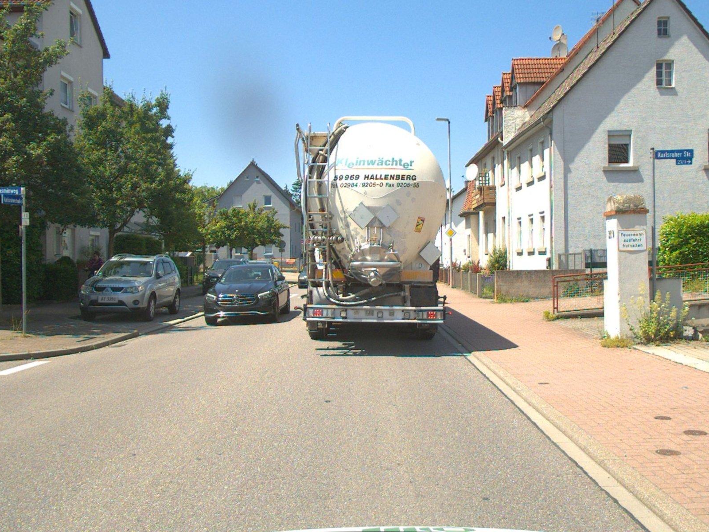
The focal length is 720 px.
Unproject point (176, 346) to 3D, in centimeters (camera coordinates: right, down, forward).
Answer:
(-338, 146, 1376)

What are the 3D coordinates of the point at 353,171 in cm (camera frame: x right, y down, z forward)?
(-1, -146, 1158)

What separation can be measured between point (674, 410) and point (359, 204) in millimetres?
5962

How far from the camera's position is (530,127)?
29.4 m

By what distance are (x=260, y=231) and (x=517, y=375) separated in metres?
42.1

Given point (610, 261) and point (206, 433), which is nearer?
point (206, 433)

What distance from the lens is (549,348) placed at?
39.8 feet

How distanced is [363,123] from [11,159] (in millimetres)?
7573

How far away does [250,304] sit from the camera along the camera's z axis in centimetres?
1842

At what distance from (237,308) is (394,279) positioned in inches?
293

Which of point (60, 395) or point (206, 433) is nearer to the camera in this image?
point (206, 433)

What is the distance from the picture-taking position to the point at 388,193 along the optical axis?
1147cm

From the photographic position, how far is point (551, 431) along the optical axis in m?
6.35

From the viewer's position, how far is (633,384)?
856cm

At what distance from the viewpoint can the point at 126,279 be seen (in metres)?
19.0

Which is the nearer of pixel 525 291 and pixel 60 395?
pixel 60 395

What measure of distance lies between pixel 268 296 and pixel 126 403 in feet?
36.2

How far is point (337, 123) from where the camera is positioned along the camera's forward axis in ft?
40.1

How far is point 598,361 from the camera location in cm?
1047

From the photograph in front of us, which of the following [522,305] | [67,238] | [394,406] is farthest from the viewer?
[67,238]

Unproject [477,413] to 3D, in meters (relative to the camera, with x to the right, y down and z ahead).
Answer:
(1.25, 1.42, 7.22)

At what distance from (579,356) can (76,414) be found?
23.9 ft

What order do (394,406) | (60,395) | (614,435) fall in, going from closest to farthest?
(614,435), (394,406), (60,395)
